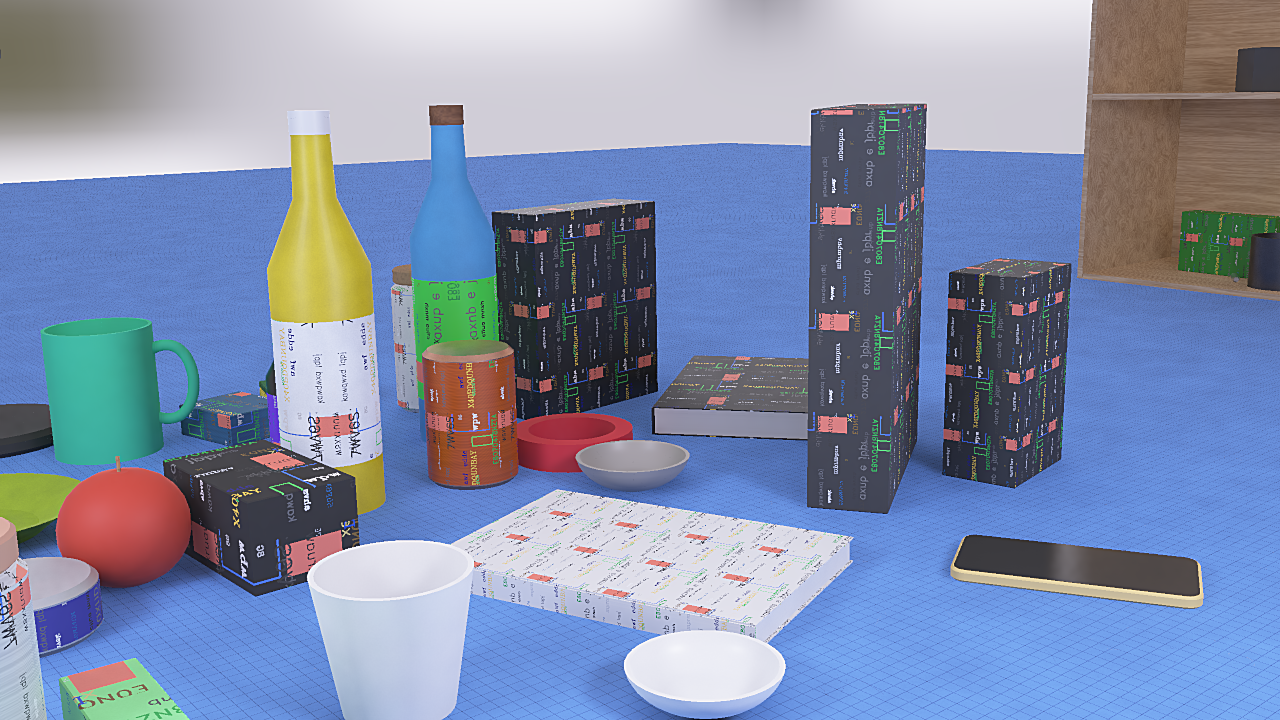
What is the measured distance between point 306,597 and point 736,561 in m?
0.274

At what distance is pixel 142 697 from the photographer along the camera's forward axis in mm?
579

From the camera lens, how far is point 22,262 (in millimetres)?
2486

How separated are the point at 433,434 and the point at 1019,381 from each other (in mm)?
462

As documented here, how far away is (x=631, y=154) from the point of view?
6.076 m

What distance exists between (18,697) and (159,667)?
0.594 ft

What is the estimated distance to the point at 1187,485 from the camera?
100.2 centimetres

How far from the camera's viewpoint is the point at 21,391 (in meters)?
1.393

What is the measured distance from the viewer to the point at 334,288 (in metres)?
0.927

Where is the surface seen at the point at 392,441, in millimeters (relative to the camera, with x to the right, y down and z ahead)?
(-227, 75, 1168)

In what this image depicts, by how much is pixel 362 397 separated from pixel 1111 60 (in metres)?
1.506

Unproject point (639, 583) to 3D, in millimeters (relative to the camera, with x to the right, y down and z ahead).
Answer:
(0, 136, 777)

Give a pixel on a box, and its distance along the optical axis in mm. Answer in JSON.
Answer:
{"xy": [264, 513], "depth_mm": 807}

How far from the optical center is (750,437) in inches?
45.53

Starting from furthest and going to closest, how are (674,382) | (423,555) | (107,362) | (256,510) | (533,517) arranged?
1. (674,382)
2. (107,362)
3. (533,517)
4. (256,510)
5. (423,555)

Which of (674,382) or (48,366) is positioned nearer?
(48,366)

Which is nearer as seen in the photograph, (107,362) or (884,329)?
(884,329)

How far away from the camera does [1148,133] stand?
2113 mm
